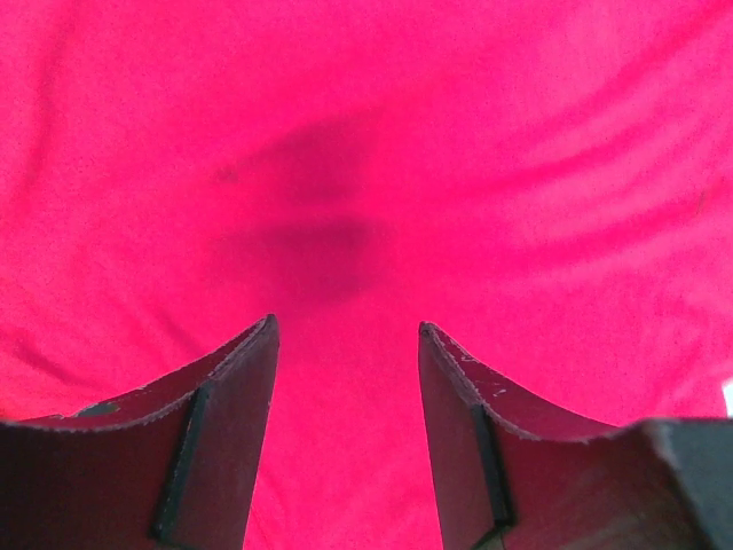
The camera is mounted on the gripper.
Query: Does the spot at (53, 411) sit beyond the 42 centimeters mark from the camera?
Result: no
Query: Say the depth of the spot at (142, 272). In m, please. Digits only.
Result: 0.186
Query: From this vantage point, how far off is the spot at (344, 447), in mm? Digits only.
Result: 228
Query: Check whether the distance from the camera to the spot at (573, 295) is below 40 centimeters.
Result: yes
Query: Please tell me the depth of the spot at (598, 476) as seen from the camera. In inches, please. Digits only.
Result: 1.6
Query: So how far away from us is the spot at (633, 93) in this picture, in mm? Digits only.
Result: 227
